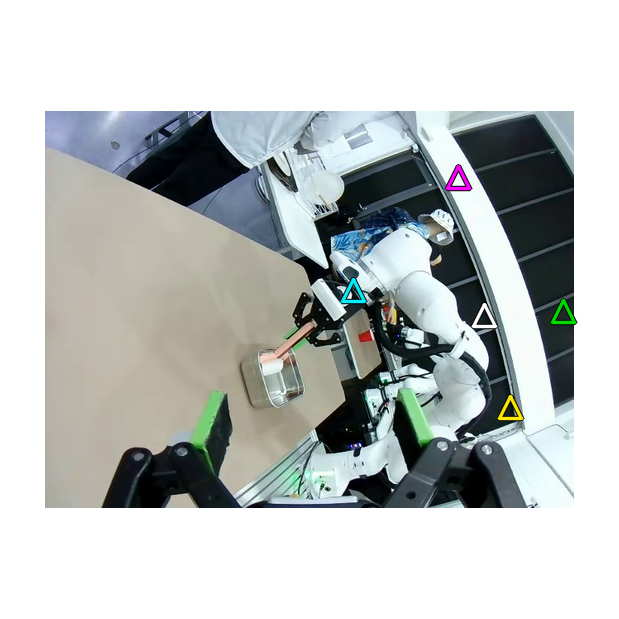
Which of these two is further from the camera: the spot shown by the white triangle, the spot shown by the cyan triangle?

That would be the spot shown by the white triangle.

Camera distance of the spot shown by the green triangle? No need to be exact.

3.2 metres or so.

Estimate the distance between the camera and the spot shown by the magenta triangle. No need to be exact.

It's about 3.8 metres away.

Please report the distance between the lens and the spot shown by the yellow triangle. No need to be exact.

3.6 metres.

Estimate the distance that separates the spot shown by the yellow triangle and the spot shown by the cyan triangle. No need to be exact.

roughly 4.5 metres

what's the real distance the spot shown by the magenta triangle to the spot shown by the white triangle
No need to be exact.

Roughly 2.1 metres.

